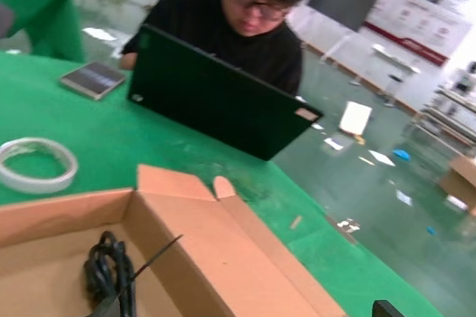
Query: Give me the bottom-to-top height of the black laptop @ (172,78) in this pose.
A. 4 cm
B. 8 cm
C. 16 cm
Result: C
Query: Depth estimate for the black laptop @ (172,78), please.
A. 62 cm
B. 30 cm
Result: A
